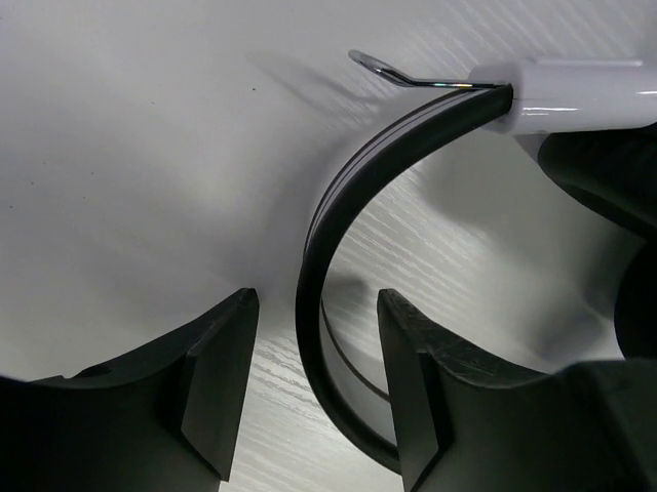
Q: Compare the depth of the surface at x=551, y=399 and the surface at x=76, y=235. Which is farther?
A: The surface at x=76, y=235.
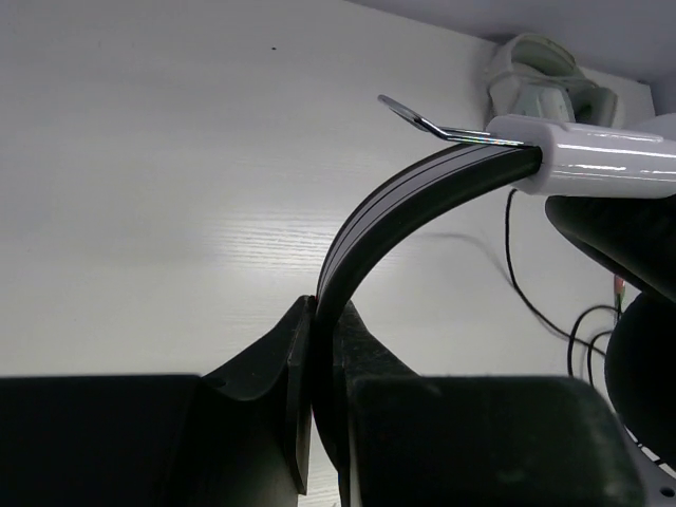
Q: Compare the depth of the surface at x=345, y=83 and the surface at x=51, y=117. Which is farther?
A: The surface at x=345, y=83.
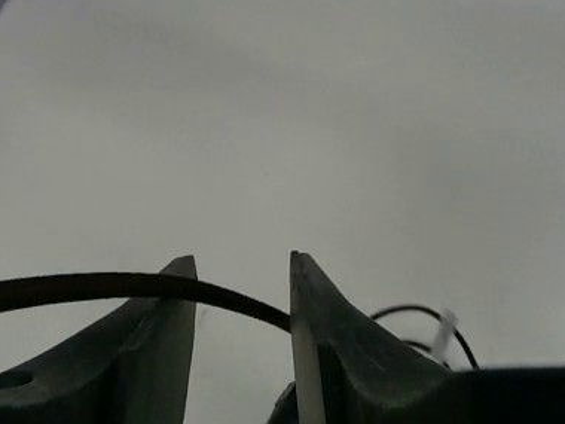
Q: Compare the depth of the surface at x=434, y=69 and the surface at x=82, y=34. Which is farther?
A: The surface at x=82, y=34.
